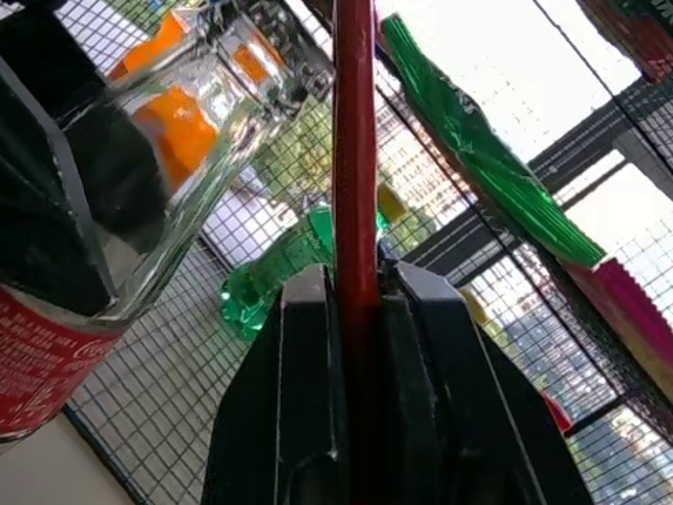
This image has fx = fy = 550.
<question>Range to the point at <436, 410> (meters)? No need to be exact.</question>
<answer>0.06 meters</answer>
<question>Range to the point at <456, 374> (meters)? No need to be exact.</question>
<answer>0.07 meters</answer>
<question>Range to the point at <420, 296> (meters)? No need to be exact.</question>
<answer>0.08 meters</answer>
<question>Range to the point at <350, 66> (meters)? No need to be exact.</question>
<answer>0.08 meters</answer>
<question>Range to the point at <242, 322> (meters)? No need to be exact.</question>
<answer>0.43 meters</answer>
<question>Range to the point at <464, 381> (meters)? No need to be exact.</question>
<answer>0.07 meters</answer>
